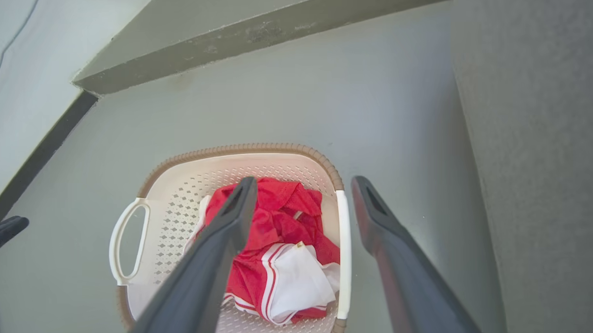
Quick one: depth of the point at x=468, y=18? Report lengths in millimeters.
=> 209
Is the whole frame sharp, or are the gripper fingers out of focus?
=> The gripper fingers look soft and out of focus, while the scene behind them is sharper.
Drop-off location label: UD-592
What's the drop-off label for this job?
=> The drop-off label is UD-592.
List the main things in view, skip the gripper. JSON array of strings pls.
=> ["plastic basket", "red and white fabric", "grey floor", "grey block-like surface on the right", "raised ledge at the top"]
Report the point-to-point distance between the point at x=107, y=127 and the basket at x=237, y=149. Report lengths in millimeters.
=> 563
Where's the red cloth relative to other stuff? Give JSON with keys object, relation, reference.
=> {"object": "red cloth", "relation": "in", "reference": "basket"}
